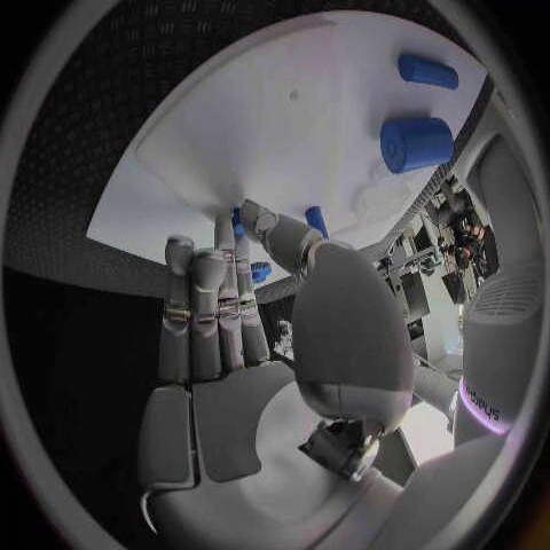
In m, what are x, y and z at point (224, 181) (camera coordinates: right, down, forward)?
(-0.033, -0.052, 0.098)

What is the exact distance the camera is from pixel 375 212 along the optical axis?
178 mm

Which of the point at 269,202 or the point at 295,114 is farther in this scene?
the point at 269,202

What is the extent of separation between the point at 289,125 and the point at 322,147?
0.031 metres

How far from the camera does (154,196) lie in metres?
0.092

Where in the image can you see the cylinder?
[415,143]

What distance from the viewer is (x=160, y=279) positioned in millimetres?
216

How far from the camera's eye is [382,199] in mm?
158

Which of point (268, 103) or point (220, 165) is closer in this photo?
point (268, 103)

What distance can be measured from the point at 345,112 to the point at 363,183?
0.255 ft

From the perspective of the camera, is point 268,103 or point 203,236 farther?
point 203,236

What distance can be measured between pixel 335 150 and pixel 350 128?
0.018 metres

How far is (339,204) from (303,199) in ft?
0.160

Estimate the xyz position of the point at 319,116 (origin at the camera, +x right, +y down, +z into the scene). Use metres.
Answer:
(0.028, -0.075, 0.070)

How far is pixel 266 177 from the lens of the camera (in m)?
0.105

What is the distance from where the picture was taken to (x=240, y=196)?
0.116m

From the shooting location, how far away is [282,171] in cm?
10.4

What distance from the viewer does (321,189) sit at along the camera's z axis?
130mm
